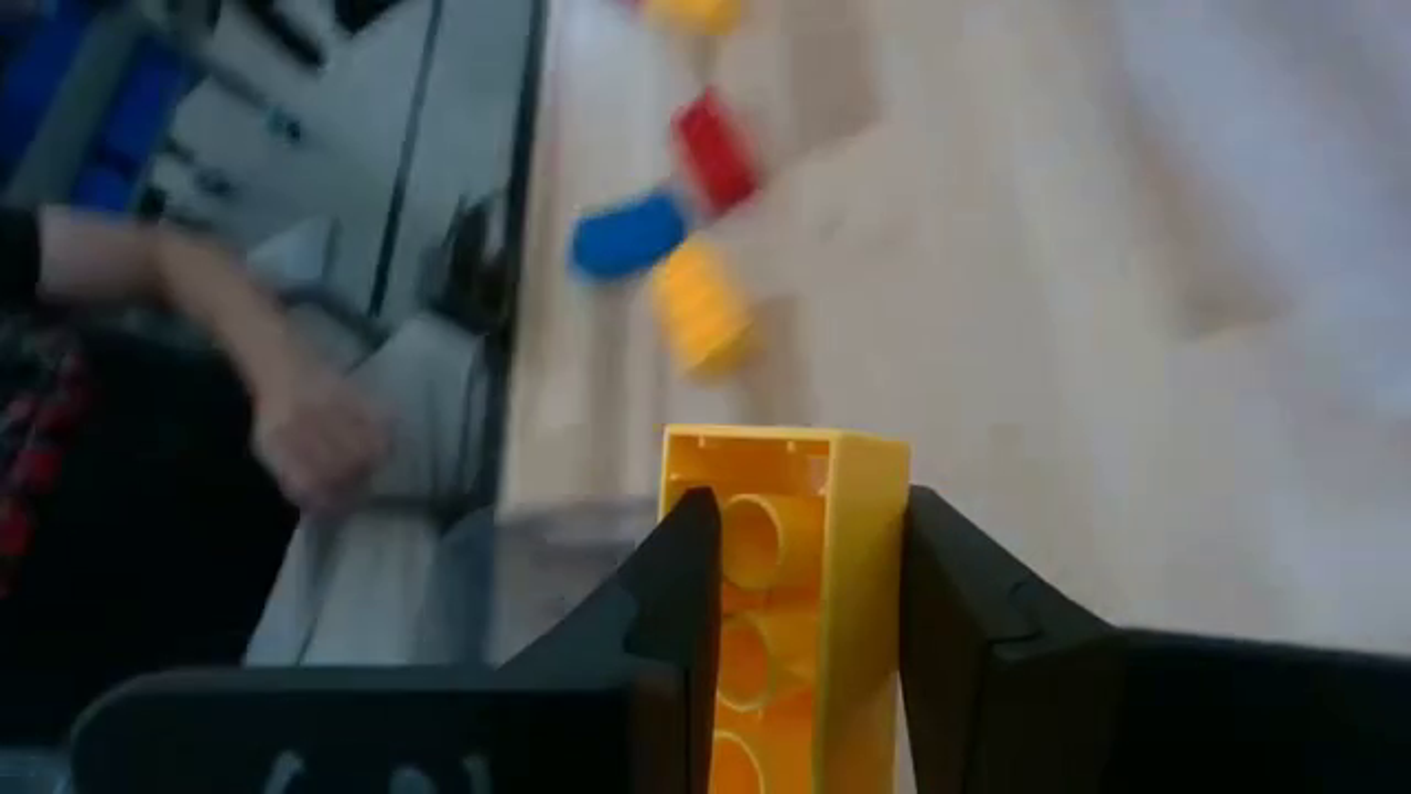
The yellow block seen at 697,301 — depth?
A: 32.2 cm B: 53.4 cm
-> A
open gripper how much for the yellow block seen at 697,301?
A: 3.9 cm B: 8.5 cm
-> A
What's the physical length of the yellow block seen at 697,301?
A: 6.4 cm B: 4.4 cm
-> A
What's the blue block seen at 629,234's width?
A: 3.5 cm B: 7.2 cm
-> A
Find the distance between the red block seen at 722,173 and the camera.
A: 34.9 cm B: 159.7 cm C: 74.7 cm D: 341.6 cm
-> A
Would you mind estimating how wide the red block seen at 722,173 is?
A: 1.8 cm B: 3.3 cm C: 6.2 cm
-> B
